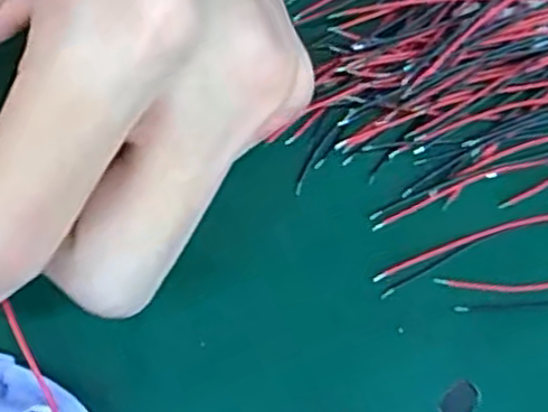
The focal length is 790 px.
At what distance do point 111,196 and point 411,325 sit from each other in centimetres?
7.6

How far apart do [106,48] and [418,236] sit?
0.096 metres

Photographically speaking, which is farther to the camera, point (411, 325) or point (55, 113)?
point (411, 325)

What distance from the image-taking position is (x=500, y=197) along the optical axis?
19.2 cm

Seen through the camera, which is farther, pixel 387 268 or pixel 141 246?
pixel 387 268

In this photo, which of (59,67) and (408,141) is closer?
(59,67)

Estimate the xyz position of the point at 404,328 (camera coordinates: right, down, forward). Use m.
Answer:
(0.028, 0.027, 0.176)

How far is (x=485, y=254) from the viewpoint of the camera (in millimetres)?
185

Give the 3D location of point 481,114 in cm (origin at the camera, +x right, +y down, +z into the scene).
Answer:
(5.1, -2.2, 19.8)

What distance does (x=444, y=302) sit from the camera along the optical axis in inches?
7.05

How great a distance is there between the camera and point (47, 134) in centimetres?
11.8

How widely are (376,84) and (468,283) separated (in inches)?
2.08

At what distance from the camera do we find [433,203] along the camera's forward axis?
189mm

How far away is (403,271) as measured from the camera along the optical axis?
0.182m

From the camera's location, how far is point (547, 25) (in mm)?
203

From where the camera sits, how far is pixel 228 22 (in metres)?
0.130

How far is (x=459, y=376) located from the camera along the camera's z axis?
17.2 cm

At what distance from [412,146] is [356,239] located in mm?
27

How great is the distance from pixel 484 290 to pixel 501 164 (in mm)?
32

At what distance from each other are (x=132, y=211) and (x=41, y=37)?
0.033m

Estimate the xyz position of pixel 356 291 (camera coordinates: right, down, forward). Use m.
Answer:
(0.018, 0.019, 0.179)
